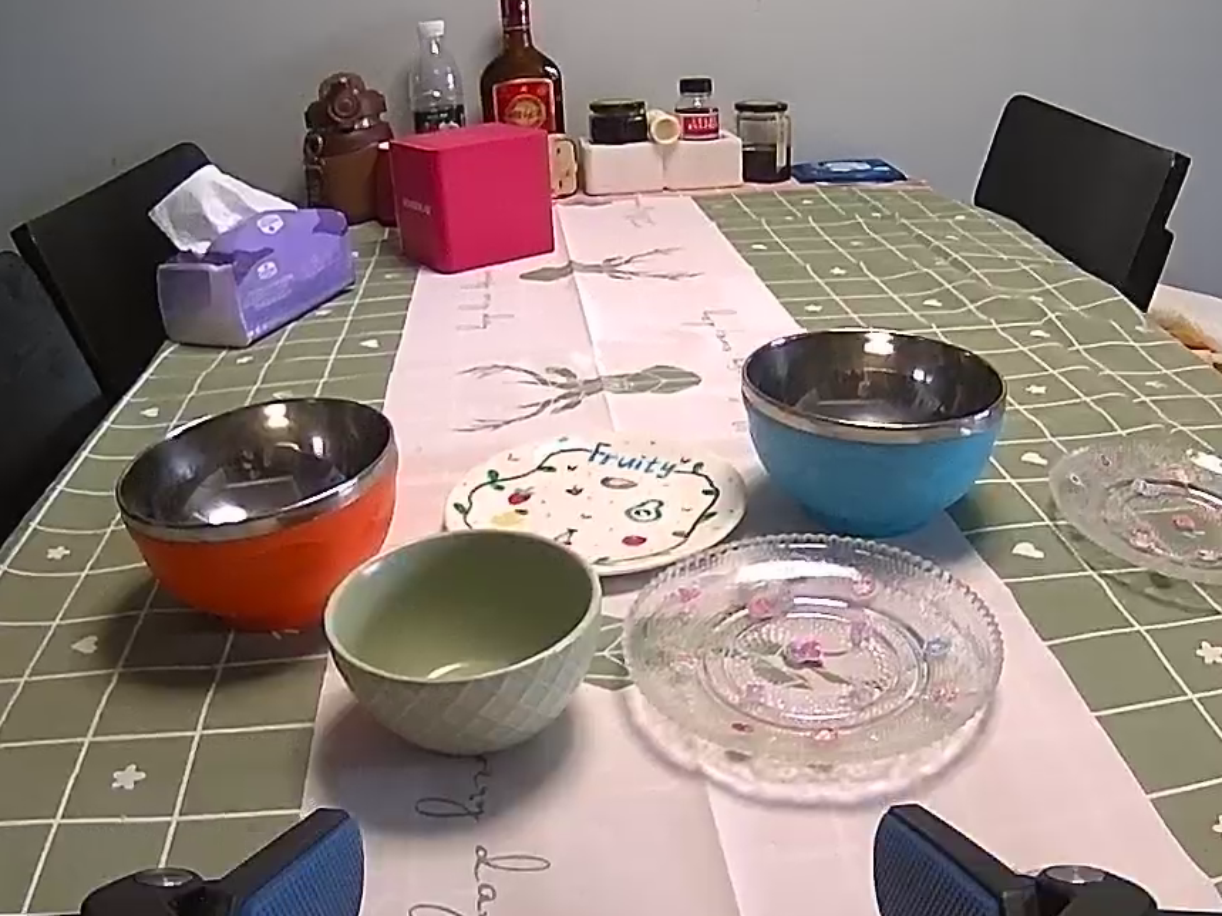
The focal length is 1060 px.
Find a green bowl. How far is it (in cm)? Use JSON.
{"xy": [465, 640], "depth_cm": 41.0}
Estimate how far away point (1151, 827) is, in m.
0.321
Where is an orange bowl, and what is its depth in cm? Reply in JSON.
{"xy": [236, 544], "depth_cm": 39.6}
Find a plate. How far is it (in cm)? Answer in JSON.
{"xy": [797, 666], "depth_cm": 40.8}
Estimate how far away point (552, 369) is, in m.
0.702
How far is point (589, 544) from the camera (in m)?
0.490
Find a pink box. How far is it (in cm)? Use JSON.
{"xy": [473, 191], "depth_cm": 89.6}
